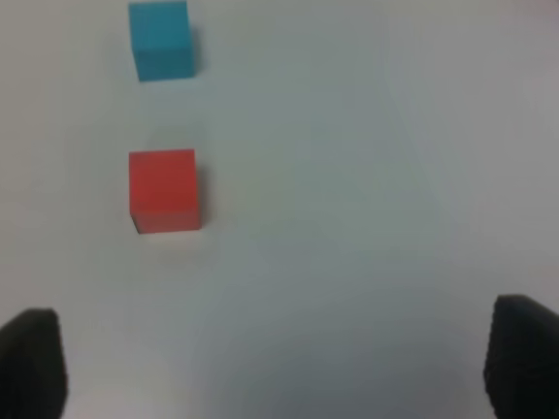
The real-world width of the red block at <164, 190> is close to 4 centimeters.
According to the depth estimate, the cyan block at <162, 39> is 38 centimeters from the camera.
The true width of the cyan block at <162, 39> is 4 centimeters.
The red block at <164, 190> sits 33 centimeters from the camera.
